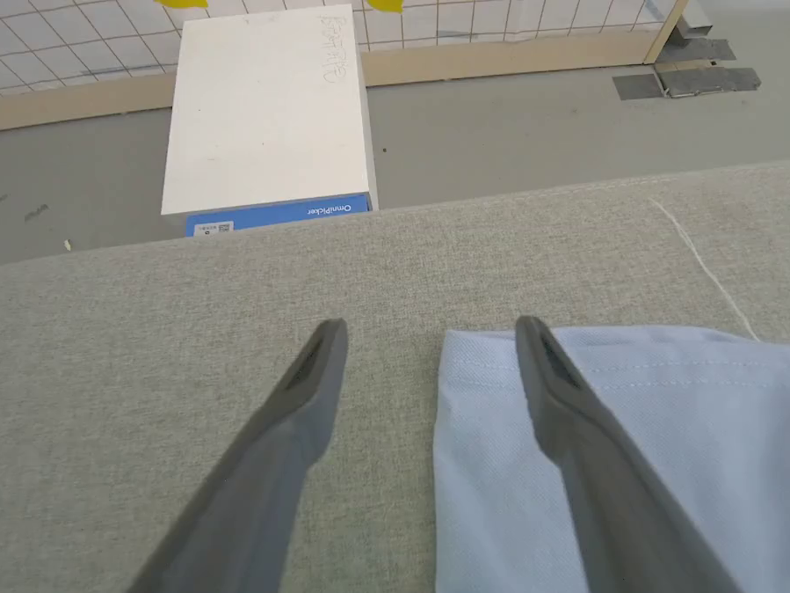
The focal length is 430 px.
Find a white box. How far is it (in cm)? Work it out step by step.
Pixel: (267, 165)
Opposite edges: (171, 130), (366, 108)
Size in pixels = √((366 − 171)² + (130 − 108)²) = 196 px
Real size ≈ 22.8 cm
Distance = focal length × real size / size in pixels = 430 × 22.8 / 196 = 50.0 cm
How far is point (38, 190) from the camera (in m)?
0.652
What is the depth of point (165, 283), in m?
0.194
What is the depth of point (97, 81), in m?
0.612
